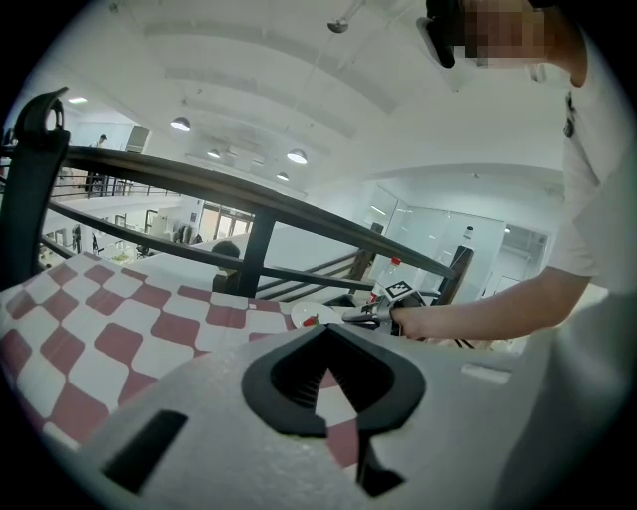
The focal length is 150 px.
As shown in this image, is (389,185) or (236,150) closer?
(389,185)

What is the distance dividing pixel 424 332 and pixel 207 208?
22.829ft

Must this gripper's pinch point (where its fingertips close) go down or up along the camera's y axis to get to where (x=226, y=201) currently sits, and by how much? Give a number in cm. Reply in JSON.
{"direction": "up", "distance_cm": 19.9}

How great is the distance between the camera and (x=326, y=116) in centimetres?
294.5

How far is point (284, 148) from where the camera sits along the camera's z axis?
4.39 meters

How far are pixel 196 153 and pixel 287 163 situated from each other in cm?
347.8

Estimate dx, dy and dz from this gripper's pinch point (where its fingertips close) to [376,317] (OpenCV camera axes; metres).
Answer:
(0.119, 0.094, 0.217)

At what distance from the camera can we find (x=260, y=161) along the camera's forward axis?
4714 mm

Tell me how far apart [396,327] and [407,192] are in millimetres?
4505

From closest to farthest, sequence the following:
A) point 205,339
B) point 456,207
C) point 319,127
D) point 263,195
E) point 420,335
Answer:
point 205,339
point 420,335
point 263,195
point 456,207
point 319,127

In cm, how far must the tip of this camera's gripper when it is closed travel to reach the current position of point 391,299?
26.2

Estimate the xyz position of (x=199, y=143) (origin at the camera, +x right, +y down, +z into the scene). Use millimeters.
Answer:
(-4314, -3893, 3701)

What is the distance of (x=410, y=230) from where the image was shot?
3.87 meters

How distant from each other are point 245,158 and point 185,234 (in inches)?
142.59

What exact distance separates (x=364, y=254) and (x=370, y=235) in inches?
81.97

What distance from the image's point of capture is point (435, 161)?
59.83 inches

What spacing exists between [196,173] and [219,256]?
0.812ft

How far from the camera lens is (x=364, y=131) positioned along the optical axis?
3022mm

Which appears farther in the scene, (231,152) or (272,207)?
(231,152)

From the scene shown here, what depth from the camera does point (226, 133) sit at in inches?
146.86

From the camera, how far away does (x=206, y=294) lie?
325 millimetres

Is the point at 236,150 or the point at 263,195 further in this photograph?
the point at 236,150

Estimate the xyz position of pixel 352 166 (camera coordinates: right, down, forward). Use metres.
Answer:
(0.710, -2.045, 3.193)

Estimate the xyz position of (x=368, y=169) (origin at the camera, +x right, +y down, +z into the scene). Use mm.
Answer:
(921, -1684, 2700)

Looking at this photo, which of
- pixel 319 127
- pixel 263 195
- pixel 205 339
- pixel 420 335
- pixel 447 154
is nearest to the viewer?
pixel 205 339

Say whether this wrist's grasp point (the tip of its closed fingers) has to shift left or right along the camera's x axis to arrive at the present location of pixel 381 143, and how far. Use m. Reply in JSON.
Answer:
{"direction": "right", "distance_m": 1.155}

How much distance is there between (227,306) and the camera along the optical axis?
12.77 inches
